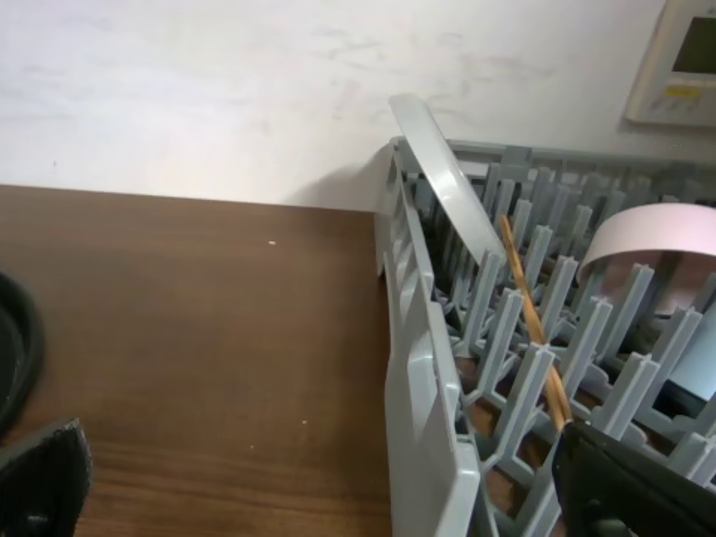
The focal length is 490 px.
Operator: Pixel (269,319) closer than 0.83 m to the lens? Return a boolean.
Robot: true
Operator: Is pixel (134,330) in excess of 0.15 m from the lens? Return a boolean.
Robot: true
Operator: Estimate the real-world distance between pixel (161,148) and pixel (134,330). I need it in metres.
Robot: It's about 0.287 m.
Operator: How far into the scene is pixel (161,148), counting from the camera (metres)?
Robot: Roughly 0.574 m from the viewpoint.
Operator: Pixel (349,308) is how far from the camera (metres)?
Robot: Estimated at 0.439 m.
